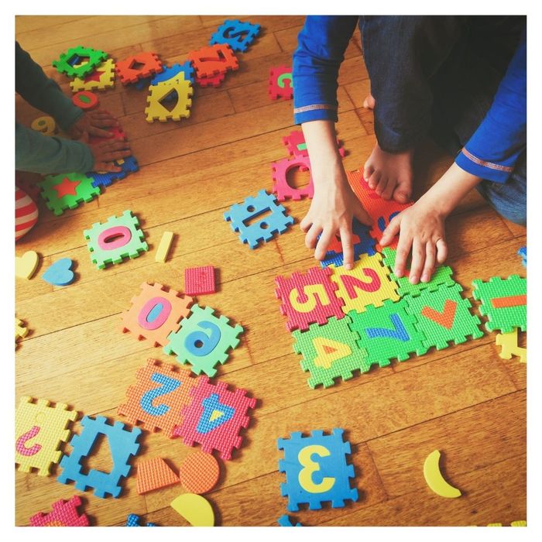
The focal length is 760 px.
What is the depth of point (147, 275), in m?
1.078
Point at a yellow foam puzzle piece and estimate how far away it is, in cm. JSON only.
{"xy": [40, 433], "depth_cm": 97.7}
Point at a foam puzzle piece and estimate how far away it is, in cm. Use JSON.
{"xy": [215, 417], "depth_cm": 96.3}
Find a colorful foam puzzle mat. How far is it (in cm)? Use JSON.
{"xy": [313, 463], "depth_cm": 93.3}
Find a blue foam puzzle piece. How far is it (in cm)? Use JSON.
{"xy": [84, 449], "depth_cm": 96.2}
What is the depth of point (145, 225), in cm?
112.3
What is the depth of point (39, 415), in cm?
98.9
